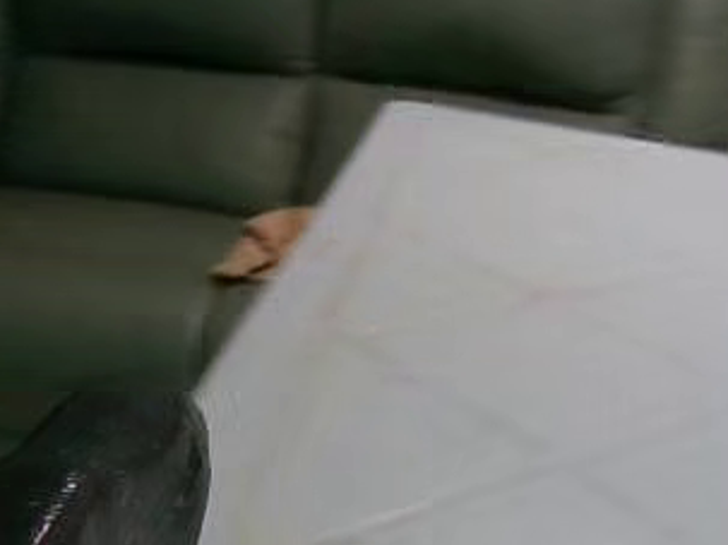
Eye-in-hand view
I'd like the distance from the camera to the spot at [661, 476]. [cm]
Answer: 33.3 cm
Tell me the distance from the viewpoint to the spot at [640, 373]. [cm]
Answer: 40.8 cm
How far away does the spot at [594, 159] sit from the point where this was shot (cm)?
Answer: 84.9 cm
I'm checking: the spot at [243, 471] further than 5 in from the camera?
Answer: yes
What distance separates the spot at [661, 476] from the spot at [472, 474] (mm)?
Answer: 69 mm
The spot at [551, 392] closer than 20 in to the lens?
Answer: yes
